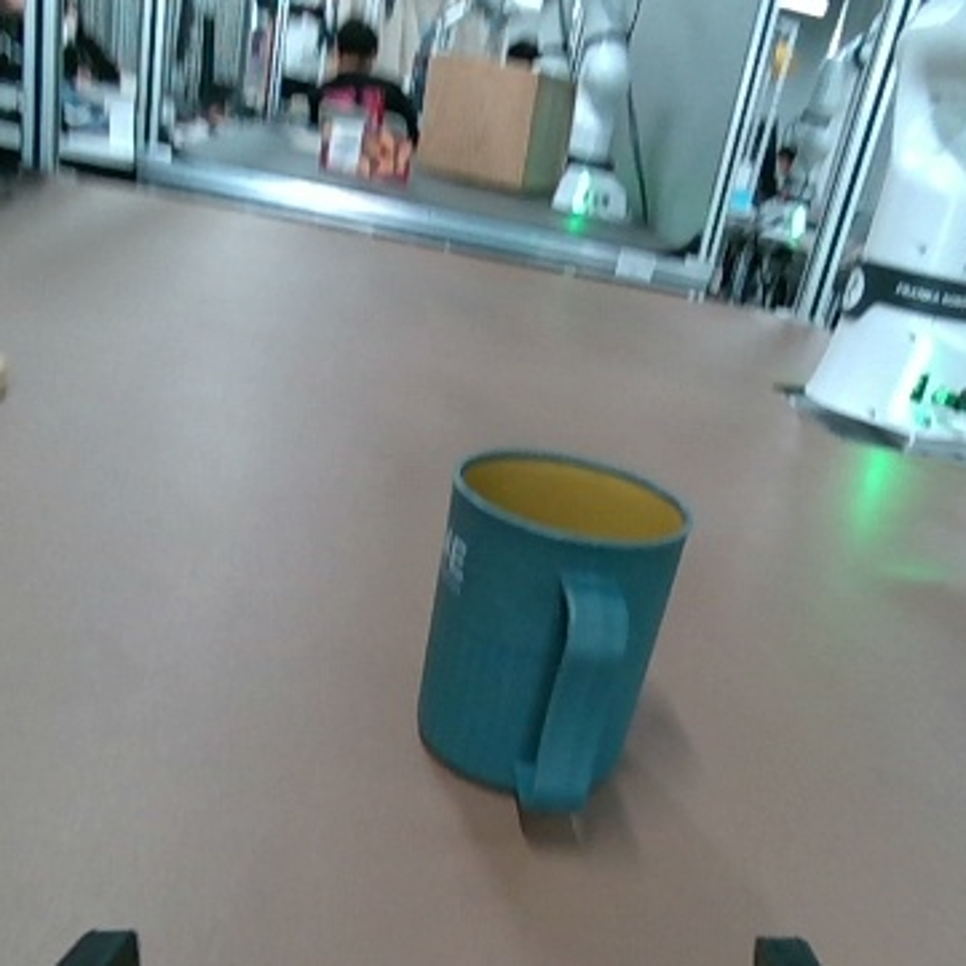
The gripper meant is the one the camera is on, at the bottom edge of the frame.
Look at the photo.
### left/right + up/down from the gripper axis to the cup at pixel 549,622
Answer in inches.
right: 0.8 in, up: 1.3 in

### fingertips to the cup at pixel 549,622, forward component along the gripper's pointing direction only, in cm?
15.2 cm

